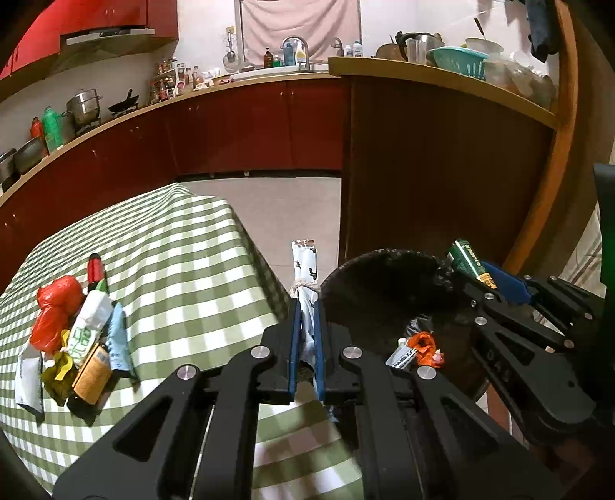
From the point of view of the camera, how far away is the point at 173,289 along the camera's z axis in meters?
0.181

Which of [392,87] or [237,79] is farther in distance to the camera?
[237,79]

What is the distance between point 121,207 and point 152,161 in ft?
4.830

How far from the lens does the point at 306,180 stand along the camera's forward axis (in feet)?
5.612

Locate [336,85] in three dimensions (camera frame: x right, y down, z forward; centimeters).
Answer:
(18.0, -104.1, 124.4)

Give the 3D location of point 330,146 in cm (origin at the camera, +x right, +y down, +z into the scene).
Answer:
(15.4, -71.4, 154.3)

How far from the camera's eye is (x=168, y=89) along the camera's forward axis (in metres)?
1.521

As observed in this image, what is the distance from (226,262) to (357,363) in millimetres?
169

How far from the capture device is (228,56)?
152.3 cm

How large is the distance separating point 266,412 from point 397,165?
20.12 inches

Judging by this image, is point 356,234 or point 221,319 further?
point 356,234

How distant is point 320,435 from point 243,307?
10.8cm

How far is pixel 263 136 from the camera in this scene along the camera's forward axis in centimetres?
153.9

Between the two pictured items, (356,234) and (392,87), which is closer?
(392,87)

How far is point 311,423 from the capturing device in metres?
0.107

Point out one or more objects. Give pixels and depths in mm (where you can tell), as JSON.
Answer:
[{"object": "white-green packet", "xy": [87, 327]}, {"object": "blue tube", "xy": [117, 339], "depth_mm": 130}, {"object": "amber bottle", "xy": [92, 371]}, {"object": "red bag", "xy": [54, 311]}, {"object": "white printed wrapper", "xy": [305, 265], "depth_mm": 133}, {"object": "checked table", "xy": [185, 277], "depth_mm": 194}]

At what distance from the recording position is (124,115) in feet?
3.428

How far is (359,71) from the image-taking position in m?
0.344
